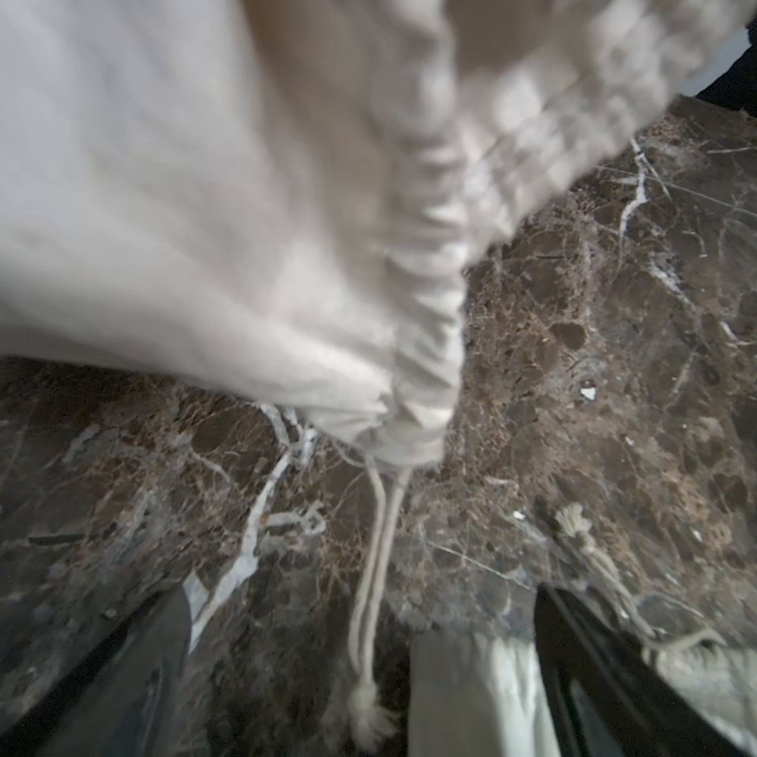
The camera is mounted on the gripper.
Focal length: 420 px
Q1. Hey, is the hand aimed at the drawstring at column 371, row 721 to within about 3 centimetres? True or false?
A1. false

